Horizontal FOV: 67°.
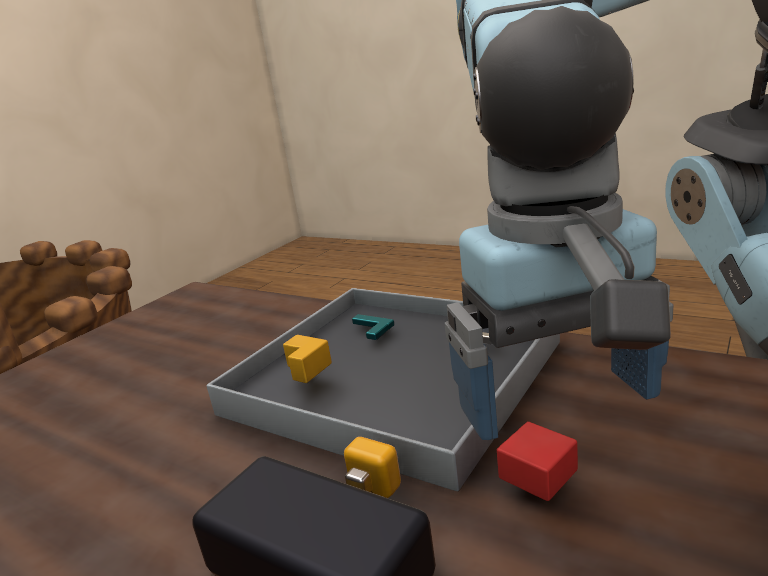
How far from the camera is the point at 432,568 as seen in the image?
349 millimetres

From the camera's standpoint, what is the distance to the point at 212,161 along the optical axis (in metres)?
3.314

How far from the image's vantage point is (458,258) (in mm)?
3168

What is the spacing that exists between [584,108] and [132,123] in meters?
3.032

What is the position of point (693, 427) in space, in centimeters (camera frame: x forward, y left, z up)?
(45.2, -24.0, -10.8)

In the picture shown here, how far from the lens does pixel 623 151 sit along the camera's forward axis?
2691 mm

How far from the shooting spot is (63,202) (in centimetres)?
264.0

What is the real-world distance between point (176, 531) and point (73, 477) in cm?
14.0

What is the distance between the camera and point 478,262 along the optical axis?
30.7 centimetres

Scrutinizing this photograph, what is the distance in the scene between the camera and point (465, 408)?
0.354m

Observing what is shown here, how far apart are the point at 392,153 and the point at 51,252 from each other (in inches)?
80.53

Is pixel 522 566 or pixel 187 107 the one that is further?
pixel 187 107

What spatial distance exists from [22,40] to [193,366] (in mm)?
2463

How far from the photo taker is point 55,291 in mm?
1723

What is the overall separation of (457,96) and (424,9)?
45.4 centimetres

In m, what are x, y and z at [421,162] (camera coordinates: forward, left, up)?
(3.284, -0.211, 0.706)

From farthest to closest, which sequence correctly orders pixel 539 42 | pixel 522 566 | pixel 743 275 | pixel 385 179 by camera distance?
pixel 385 179 → pixel 743 275 → pixel 522 566 → pixel 539 42

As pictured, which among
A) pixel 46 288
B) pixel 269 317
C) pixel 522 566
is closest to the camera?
pixel 522 566

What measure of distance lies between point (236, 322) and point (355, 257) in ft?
8.750

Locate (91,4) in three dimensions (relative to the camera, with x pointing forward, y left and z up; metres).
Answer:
(2.660, 1.333, 1.292)

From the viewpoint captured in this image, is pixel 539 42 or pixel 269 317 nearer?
pixel 539 42

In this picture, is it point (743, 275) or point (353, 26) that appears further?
point (353, 26)

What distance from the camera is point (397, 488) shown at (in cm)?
41.2
